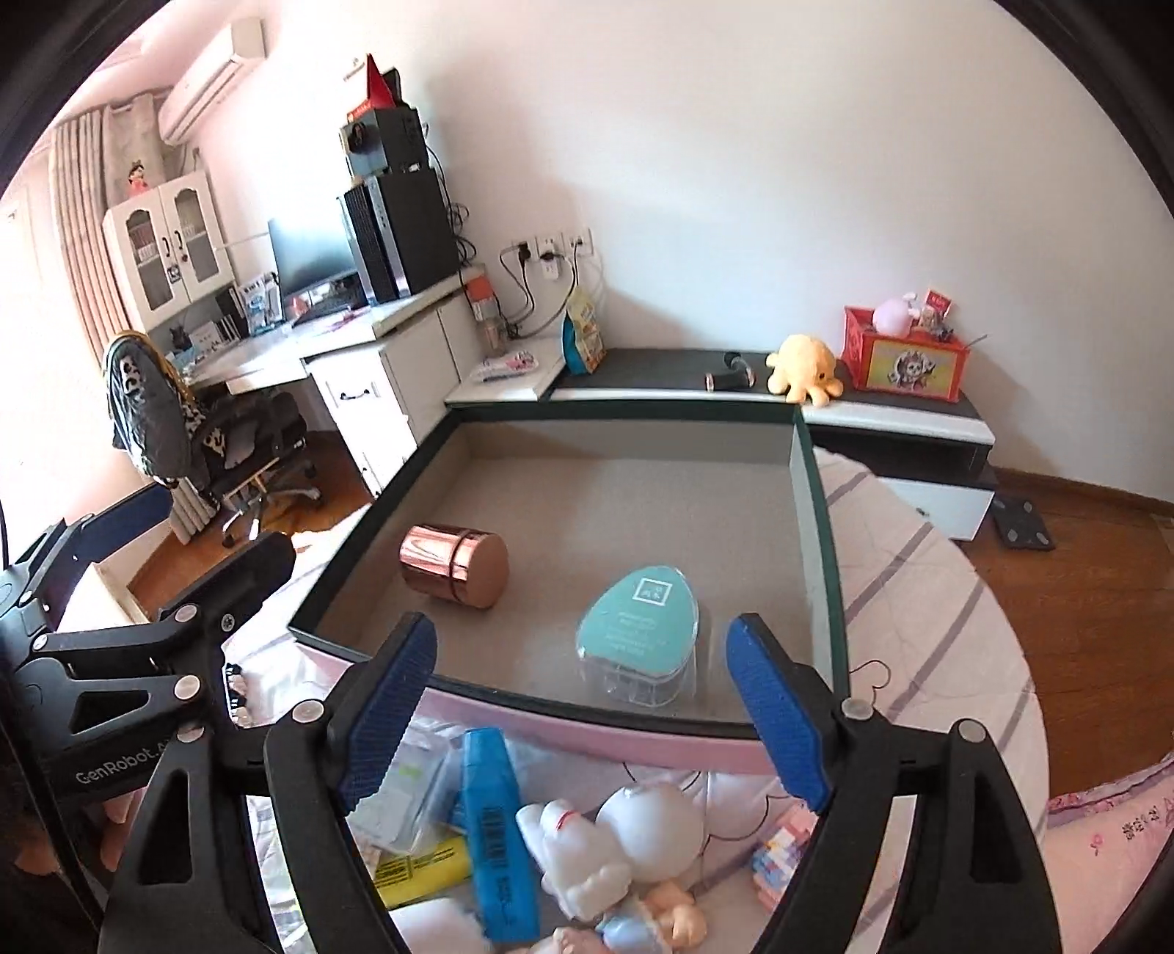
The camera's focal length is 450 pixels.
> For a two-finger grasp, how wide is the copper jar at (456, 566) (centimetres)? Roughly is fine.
Approximately 4 centimetres.
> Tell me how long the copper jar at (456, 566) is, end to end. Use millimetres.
Approximately 68 millimetres.
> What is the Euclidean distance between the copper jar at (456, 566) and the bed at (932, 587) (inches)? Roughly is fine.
Approximately 11 inches.
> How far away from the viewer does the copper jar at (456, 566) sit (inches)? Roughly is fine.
Approximately 10 inches.
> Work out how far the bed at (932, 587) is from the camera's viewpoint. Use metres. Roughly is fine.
Approximately 0.21 metres.
